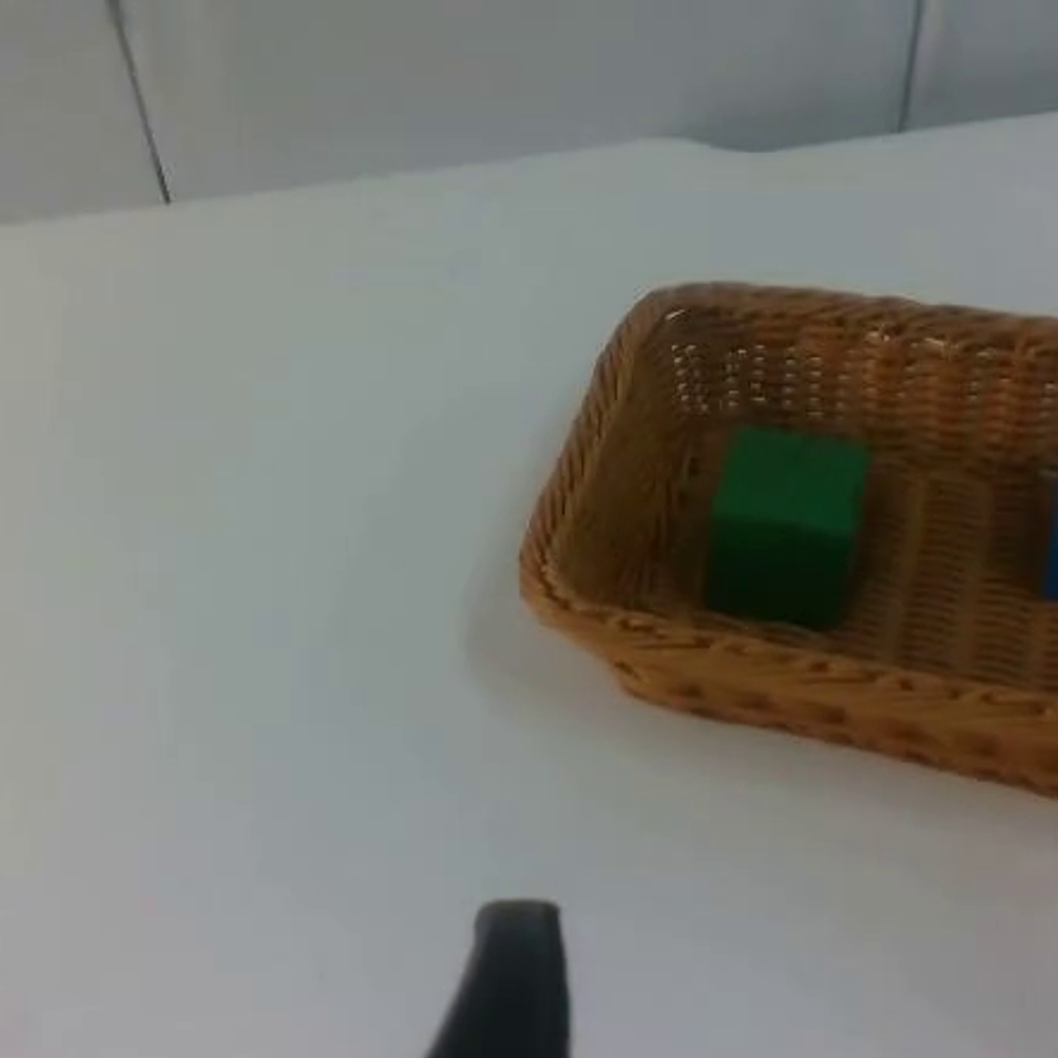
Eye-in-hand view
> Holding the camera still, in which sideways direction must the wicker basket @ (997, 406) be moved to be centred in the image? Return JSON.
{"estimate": "left"}
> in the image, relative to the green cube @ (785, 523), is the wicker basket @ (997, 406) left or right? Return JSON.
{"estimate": "right"}
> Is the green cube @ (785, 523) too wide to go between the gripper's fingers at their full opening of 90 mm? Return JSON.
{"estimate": false}
